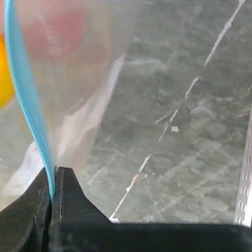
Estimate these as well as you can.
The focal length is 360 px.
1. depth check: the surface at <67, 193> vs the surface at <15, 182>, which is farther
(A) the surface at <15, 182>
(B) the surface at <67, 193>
A
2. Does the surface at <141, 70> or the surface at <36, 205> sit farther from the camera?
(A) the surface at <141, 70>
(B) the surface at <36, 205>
A
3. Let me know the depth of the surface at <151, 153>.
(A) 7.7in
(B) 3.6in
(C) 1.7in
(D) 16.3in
D
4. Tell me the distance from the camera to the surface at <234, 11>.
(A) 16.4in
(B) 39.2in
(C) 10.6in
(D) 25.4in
A
